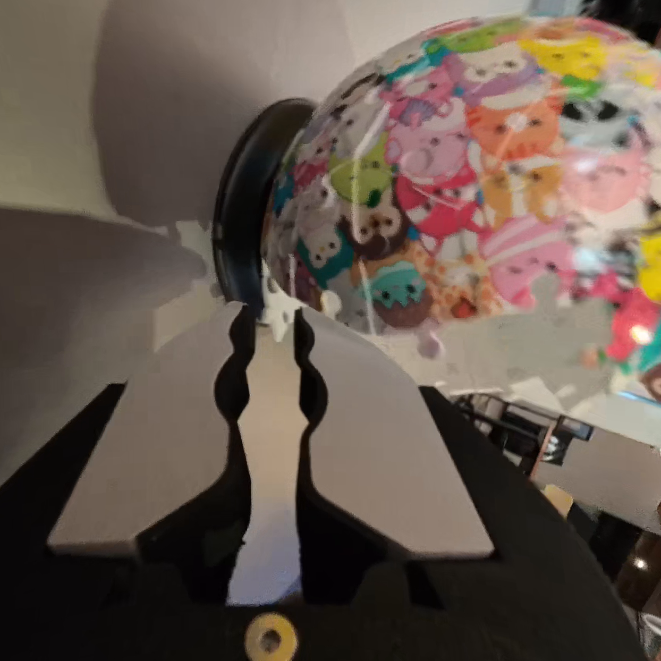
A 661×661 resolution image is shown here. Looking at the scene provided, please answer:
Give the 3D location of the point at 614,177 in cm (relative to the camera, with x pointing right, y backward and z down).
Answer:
(5.1, -8.9, -2.8)

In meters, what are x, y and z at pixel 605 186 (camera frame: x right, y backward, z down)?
(0.049, -0.089, -0.026)

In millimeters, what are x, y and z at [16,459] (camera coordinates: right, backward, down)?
(-89, -107, 36)

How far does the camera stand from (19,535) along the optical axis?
5.7 centimetres

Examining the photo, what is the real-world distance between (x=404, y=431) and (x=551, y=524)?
0.087 ft

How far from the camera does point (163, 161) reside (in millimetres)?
122

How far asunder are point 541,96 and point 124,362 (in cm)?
12.6

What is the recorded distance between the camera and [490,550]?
6.5cm

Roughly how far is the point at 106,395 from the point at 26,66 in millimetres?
73

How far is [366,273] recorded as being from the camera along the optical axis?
0.098 metres

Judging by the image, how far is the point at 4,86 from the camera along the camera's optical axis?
8.3 cm

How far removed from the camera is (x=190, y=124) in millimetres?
126

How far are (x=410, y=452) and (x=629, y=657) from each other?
37 mm

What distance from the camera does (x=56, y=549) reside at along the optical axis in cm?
5.6

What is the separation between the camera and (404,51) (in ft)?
0.357

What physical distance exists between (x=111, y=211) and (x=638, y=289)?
0.123 m

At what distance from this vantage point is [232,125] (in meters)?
0.141

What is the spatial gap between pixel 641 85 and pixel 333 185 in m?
0.061
